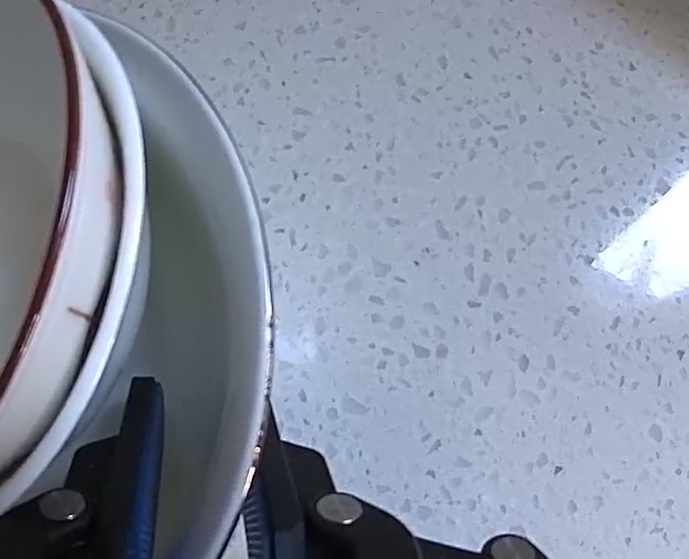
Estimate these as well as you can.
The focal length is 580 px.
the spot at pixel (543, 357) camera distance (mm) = 141
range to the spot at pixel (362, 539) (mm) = 73
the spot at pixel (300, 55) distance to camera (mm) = 165
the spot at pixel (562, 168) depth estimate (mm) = 152
